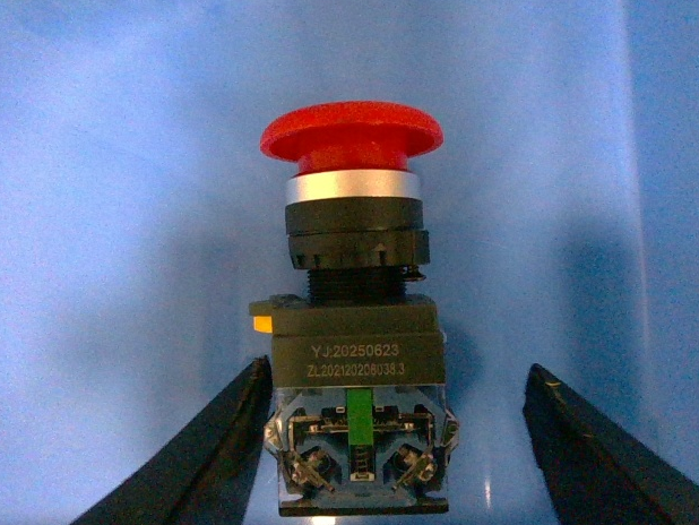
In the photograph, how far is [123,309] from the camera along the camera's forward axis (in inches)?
4.72

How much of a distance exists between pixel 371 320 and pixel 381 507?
0.04 m

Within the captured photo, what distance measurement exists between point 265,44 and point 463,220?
72mm

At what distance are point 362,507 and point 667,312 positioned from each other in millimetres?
86

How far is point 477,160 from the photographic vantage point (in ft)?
0.39

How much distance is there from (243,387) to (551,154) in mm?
97

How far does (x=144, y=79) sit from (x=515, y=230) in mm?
109

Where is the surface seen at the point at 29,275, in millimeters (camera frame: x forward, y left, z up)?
(121, 87, -4)

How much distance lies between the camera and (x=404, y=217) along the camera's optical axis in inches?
3.36

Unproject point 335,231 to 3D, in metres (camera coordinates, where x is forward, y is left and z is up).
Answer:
(0.085, 0.003, 0.006)

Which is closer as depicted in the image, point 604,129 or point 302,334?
point 302,334

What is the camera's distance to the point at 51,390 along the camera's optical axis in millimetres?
119

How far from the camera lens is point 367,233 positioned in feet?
0.27

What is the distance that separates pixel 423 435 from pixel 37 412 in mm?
104

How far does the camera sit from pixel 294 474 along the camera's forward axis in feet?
0.28

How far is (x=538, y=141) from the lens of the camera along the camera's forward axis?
12.0 cm

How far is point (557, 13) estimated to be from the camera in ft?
0.40

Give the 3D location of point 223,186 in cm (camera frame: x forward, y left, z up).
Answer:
(12.1, 3.4, 2.0)

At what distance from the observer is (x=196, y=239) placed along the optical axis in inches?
4.73

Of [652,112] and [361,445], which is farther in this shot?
[652,112]

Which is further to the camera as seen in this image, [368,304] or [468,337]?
[468,337]
